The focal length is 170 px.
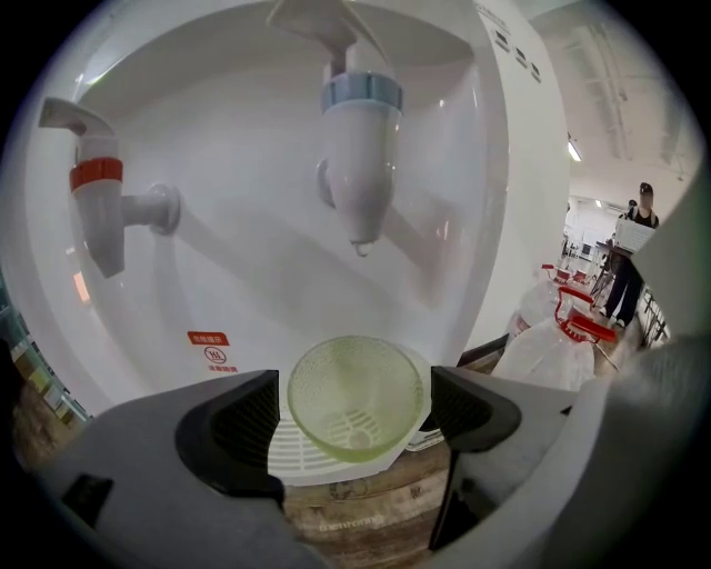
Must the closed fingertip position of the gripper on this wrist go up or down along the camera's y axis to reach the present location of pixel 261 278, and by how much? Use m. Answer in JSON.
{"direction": "up", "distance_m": 0.057}

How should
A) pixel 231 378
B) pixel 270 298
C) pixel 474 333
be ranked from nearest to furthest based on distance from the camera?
1. pixel 231 378
2. pixel 270 298
3. pixel 474 333

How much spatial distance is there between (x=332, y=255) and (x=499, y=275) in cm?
65.7

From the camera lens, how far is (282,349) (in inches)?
4.55

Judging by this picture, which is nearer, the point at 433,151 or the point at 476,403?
the point at 476,403

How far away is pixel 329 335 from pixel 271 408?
2.37 inches

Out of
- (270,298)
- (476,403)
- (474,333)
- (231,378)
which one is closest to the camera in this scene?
(476,403)

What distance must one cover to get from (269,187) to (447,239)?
0.365 ft

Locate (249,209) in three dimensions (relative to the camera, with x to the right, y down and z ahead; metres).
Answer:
(-0.059, -0.042, 0.079)

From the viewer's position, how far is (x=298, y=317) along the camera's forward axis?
0.354 ft

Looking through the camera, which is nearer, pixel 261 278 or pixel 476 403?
pixel 476 403

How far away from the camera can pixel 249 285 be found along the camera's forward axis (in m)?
0.10

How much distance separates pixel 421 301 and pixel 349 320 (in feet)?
0.18

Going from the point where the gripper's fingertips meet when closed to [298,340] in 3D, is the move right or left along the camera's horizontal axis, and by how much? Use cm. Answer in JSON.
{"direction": "left", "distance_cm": 5.0}

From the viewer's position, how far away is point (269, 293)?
9.9 cm

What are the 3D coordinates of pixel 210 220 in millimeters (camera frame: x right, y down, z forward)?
(-85, -38, 76)

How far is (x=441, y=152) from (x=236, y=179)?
0.387ft

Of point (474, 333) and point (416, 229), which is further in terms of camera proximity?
point (474, 333)

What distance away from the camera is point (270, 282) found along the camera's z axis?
0.317 ft

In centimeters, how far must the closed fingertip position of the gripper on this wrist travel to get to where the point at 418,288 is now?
6.2

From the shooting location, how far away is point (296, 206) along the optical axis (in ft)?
0.27

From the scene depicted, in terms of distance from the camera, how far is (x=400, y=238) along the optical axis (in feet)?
0.32

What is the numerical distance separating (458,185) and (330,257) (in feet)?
0.30

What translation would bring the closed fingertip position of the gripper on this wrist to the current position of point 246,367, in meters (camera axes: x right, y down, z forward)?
(-0.108, 0.021, 0.017)

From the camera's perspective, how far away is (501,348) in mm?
745

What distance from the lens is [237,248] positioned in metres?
0.09

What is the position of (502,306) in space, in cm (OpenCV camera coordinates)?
(62.3, 9.1, 57.7)
